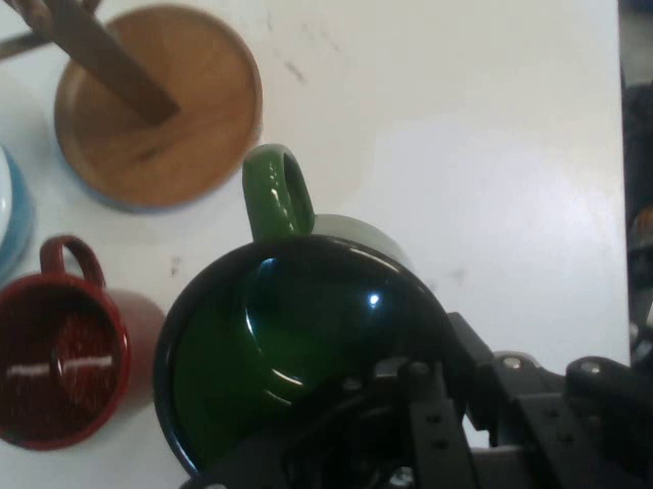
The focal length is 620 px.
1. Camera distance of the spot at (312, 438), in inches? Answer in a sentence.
The spot at (312, 438) lies at roughly 4.8in from the camera.
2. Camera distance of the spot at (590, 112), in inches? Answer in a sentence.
The spot at (590, 112) lies at roughly 16.6in from the camera.
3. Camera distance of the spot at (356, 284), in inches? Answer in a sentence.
The spot at (356, 284) lies at roughly 8.4in from the camera.
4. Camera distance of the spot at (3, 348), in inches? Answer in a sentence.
The spot at (3, 348) lies at roughly 14.7in from the camera.
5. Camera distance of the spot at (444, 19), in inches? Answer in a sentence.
The spot at (444, 19) lies at roughly 17.4in from the camera.
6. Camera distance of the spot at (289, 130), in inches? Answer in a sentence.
The spot at (289, 130) lies at roughly 17.4in from the camera.
